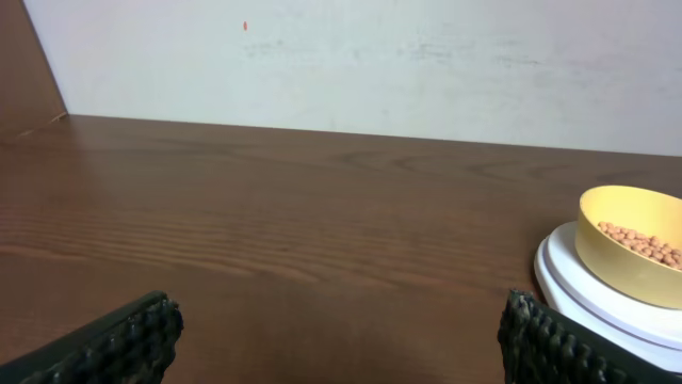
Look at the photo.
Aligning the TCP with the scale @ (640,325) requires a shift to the right.
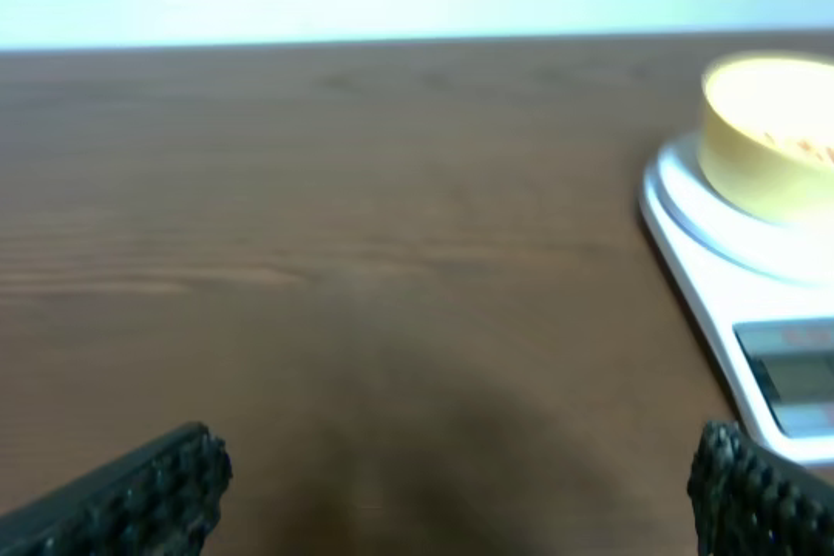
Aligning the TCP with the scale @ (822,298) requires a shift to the right.
